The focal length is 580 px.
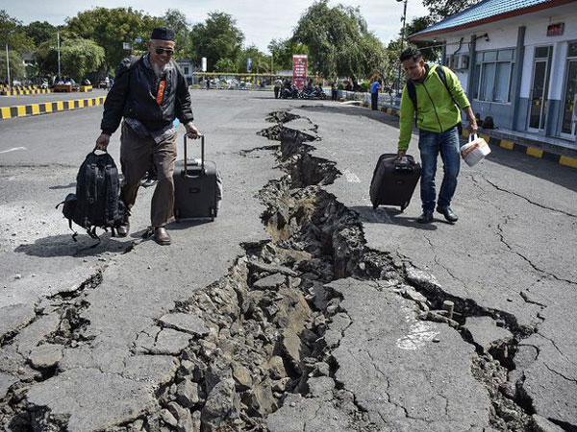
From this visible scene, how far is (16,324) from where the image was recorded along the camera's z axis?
11.3 feet

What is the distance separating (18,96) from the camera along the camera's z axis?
34688mm

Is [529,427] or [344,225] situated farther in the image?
[344,225]

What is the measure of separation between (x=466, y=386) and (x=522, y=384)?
0.31 meters

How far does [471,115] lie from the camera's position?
576cm

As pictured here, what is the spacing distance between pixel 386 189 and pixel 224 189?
2.22m

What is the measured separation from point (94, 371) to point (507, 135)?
51.4 ft

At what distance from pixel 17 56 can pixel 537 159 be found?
164 ft

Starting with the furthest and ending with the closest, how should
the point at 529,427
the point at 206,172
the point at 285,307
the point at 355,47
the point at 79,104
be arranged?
the point at 355,47 > the point at 79,104 > the point at 206,172 > the point at 285,307 > the point at 529,427

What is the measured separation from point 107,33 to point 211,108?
48.0 m

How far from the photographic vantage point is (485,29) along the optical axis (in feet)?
65.2

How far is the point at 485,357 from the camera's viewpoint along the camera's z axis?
331cm

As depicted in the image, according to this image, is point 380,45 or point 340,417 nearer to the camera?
point 340,417

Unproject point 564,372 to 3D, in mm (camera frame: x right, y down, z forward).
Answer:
(1493, 847, 3137)

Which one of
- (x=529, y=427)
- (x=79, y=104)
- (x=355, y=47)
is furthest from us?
(x=355, y=47)

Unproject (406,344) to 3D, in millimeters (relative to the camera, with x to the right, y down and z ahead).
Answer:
(692, 754, 3398)

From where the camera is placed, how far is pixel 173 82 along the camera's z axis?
5012 millimetres

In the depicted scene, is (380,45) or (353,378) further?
(380,45)

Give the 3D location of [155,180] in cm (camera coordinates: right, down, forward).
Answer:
(-177, -48, 770)

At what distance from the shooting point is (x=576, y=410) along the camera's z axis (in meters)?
2.79

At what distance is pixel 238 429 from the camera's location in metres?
2.83

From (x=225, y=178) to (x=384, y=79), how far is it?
1469 inches

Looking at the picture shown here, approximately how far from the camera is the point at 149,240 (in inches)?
201
